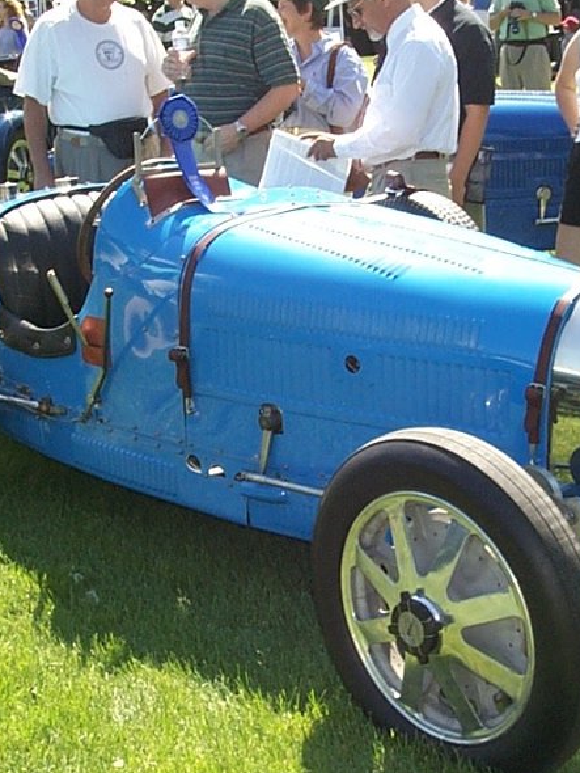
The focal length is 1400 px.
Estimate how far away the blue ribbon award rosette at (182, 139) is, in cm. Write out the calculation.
Edge pixels: (170, 95), (209, 210)
Real size ≈ 38.6 cm
Size in the image = √((209 - 170)² + (210 - 95)²) = 121 px
Distance = focal length × real size / size in the image = 1400 × 38.6 / 121 = 446.6 cm
